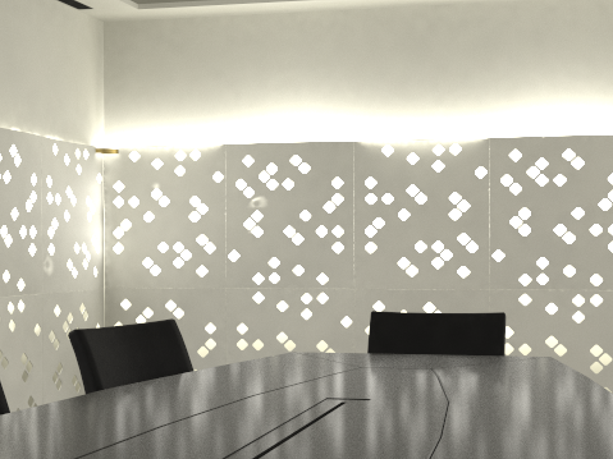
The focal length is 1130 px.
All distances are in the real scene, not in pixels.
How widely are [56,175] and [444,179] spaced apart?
166 centimetres

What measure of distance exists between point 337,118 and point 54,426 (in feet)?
11.0

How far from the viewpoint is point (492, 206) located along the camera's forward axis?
485 centimetres

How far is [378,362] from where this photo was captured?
295 centimetres

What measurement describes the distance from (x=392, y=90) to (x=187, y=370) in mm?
2325

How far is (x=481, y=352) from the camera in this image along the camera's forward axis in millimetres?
3352

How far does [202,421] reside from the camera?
2.01 meters

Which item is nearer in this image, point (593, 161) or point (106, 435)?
point (106, 435)

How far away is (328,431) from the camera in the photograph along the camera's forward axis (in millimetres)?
1895

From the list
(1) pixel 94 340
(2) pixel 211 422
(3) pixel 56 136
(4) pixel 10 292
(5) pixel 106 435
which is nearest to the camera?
(5) pixel 106 435

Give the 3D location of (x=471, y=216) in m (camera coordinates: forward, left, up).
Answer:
(4.87, -0.71, 0.05)

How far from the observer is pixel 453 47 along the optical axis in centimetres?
504

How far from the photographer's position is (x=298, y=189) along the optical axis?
5063 mm

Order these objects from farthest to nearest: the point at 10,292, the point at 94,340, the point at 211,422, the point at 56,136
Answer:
1. the point at 56,136
2. the point at 10,292
3. the point at 94,340
4. the point at 211,422

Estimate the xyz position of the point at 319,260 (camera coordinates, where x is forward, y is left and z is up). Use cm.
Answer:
(506, -6, -14)

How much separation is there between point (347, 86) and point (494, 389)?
2.94 m

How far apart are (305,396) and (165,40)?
338 centimetres

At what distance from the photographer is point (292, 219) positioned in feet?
16.7

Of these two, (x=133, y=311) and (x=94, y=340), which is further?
(x=133, y=311)

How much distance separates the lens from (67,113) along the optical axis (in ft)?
16.7

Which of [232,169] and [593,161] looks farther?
[232,169]

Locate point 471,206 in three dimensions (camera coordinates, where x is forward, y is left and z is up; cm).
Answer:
(487, -71, 10)

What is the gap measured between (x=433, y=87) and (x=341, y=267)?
90 cm
